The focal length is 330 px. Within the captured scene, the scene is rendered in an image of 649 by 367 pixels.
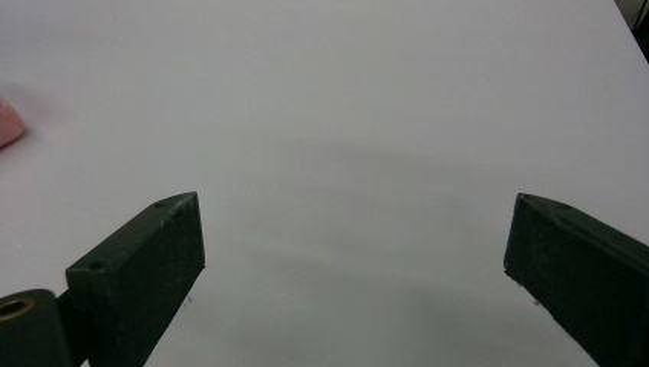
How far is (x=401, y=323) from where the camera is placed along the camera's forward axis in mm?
112

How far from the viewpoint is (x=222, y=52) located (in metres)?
0.216

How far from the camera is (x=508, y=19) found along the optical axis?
0.239 meters

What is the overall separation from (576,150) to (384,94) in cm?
9.8

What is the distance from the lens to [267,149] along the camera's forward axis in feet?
0.533

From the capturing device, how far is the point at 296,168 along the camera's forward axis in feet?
0.507

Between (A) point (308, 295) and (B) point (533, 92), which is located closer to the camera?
(A) point (308, 295)

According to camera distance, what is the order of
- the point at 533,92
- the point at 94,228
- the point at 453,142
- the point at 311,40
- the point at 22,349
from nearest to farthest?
the point at 22,349, the point at 94,228, the point at 453,142, the point at 533,92, the point at 311,40

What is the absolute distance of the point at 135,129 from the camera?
173 millimetres

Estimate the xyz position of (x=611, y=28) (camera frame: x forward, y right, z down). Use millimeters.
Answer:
(229, 199, -107)

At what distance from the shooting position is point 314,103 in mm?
183

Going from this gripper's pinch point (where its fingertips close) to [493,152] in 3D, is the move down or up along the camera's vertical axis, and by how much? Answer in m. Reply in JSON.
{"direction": "up", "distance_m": 0.021}

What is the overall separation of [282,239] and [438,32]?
0.603ft

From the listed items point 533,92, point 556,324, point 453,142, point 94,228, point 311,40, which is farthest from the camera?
point 311,40

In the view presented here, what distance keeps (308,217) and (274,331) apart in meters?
0.045

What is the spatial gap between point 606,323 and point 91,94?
9.49 inches

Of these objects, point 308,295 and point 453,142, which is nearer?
point 308,295

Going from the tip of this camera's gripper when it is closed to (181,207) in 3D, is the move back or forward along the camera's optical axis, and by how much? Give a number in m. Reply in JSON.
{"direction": "back", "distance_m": 0.040}

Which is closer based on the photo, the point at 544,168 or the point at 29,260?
the point at 29,260

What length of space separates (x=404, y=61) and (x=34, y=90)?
0.221m

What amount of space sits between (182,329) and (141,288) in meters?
0.059

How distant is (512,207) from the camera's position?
0.458 ft

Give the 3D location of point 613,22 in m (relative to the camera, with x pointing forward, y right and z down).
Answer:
(0.235, 0.205, -0.114)

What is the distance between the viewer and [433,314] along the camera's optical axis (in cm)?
11.3

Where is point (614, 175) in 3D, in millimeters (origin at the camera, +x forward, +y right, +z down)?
(149, 131, -4)

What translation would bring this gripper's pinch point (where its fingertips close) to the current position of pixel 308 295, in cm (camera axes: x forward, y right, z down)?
(0.6, -1.4, 3.4)

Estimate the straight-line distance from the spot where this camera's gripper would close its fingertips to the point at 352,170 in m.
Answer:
0.043
